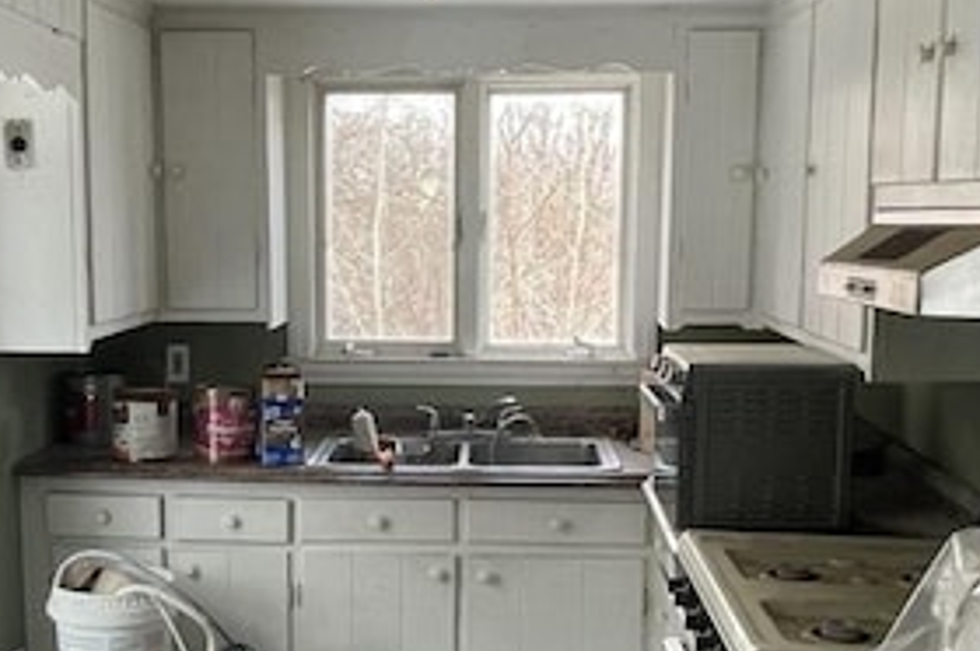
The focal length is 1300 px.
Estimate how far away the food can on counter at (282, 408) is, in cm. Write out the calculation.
Endpoints: (282, 362), (282, 466)
True size ~ 29.5 cm
Apparent size = 466 - 362 = 104 px
Distance from the camera = focal length * true size / apparent size = 1300 * 29.5 / 104 = 368.8 cm
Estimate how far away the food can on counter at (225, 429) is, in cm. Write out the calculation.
Endpoints: (225, 385), (225, 464)
True size ~ 22.6 cm
Apparent size = 464 - 385 = 79 px
Distance from the camera = focal length * true size / apparent size = 1300 * 22.6 / 79 = 371.9 cm
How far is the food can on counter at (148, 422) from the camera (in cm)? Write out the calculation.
Endpoints: (144, 390), (144, 462)
True size ~ 20.8 cm
Apparent size = 462 - 390 = 72 px
Distance from the camera = focal length * true size / apparent size = 1300 * 20.8 / 72 = 375.6 cm
